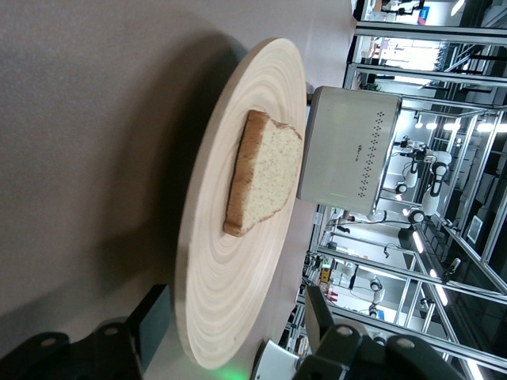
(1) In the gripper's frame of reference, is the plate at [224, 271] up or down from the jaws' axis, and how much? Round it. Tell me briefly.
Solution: Move 0.03 meters down.
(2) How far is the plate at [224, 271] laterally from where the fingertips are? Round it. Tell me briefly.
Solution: Roughly 0.02 meters to the left for the plate at [224, 271].
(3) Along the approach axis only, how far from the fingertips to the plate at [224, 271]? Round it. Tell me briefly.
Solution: Close to 0.14 meters.
